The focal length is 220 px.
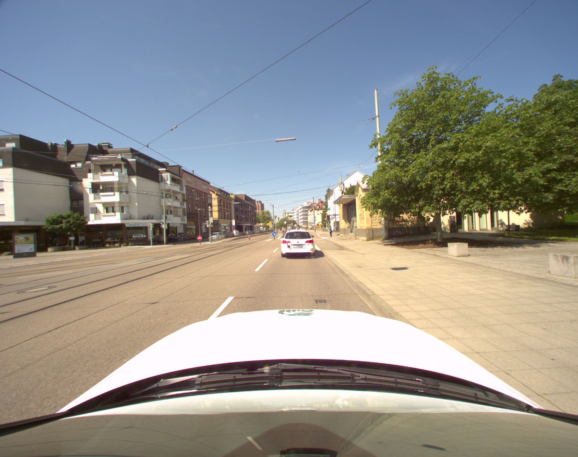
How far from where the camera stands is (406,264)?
7555 millimetres

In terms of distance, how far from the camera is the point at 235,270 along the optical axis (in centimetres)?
818

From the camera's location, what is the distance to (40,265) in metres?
13.5

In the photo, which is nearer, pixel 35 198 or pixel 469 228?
pixel 469 228

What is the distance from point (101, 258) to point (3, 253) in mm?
22015

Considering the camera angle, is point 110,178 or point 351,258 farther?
point 110,178

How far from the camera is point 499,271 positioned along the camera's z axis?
5.79 metres

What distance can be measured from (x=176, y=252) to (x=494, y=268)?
63.4 ft

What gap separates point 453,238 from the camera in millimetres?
15312

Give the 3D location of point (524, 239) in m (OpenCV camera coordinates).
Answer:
(13.19, 0.71, 12.32)

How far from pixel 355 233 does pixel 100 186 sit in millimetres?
36003

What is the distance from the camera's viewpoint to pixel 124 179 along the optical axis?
100 feet

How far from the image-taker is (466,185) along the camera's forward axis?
9590mm

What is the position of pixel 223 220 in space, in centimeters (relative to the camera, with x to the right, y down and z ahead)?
(-2156, -204, 6690)

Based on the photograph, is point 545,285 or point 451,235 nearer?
point 545,285

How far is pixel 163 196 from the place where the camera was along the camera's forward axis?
37665 millimetres

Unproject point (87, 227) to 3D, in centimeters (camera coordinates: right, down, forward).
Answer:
(-2983, -2, 3141)

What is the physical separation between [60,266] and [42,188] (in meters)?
26.5

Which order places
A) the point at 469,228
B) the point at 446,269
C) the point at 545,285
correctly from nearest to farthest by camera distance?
the point at 545,285
the point at 446,269
the point at 469,228

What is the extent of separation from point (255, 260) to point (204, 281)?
13.1 ft

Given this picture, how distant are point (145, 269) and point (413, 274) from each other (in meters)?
10.6

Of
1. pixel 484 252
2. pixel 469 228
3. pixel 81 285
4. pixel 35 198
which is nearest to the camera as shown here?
pixel 81 285

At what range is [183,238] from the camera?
41.4 meters
